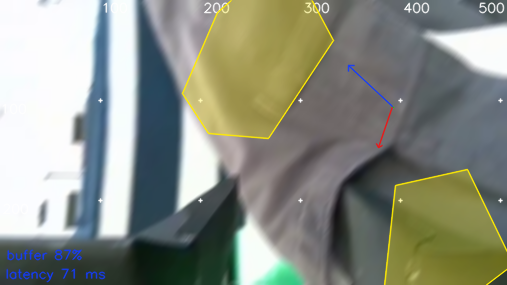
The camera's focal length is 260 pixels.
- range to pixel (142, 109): 31.6cm
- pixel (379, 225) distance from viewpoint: 7.1cm
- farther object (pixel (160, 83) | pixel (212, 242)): pixel (160, 83)
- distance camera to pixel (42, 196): 313.5cm
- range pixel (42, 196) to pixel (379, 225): 410.7cm
